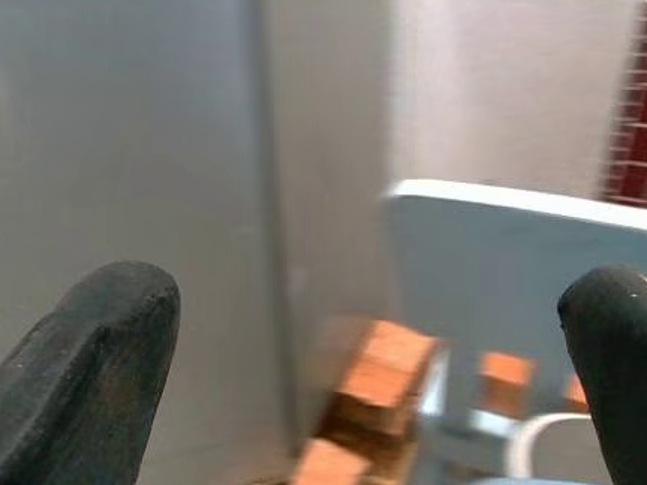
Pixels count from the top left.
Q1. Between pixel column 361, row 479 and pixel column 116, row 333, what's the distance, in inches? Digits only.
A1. 30.5

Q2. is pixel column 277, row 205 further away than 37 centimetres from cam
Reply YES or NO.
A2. YES

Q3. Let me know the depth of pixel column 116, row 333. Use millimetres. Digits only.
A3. 74

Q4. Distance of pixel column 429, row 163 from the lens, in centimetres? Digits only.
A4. 92.3

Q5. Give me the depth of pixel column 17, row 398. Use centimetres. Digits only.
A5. 6.1

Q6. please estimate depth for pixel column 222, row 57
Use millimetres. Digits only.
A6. 485

